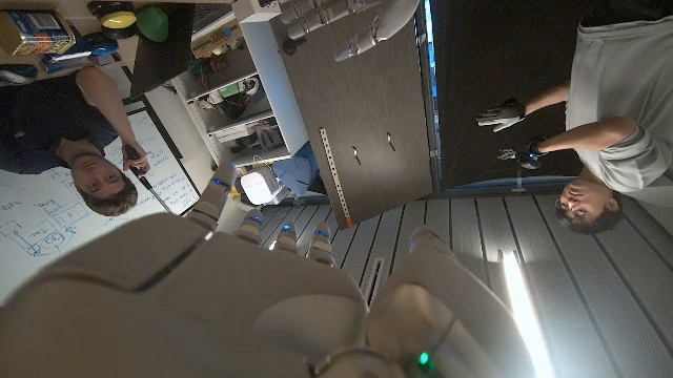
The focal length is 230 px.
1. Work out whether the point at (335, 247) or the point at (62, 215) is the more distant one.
The point at (335, 247).
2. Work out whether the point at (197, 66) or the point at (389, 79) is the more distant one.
The point at (197, 66).
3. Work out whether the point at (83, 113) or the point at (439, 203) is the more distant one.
The point at (439, 203).
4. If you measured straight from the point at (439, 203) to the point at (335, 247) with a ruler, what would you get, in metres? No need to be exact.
1.0 meters.
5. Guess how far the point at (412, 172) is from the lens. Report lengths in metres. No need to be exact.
1.8 meters.
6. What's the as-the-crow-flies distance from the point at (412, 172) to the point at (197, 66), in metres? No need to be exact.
2.0 meters.
